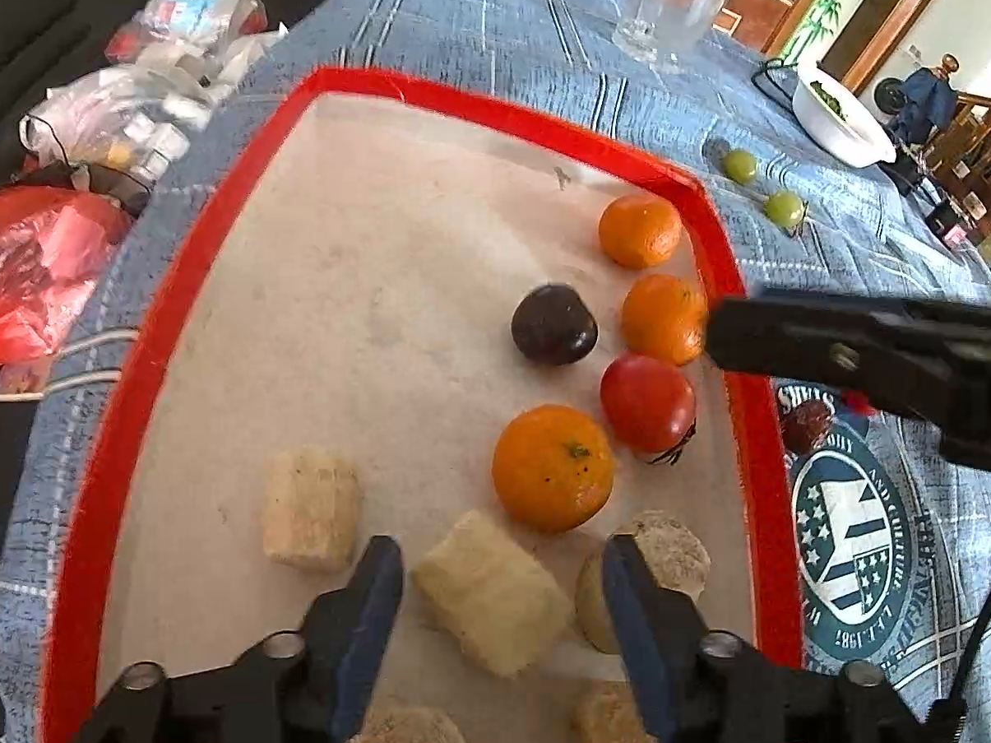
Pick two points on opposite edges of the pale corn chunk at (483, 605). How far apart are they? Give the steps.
Real span ≈ 2.8 cm
Edges: (451, 635), (536, 557)
Span in the image = √((536 - 451)² + (635 - 557)²) = 115 px
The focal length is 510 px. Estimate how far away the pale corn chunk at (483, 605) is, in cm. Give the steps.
Depth = focal length · real span / span in the image = 510 · 2.8 / 115 = 12.4 cm
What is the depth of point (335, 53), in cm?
23.1
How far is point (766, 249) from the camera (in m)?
0.261
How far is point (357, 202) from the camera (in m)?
0.184
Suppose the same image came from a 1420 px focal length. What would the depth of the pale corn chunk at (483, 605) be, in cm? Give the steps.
Depth = focal length · real span / span in the image = 1420 · 2.8 / 115 = 34.6 cm
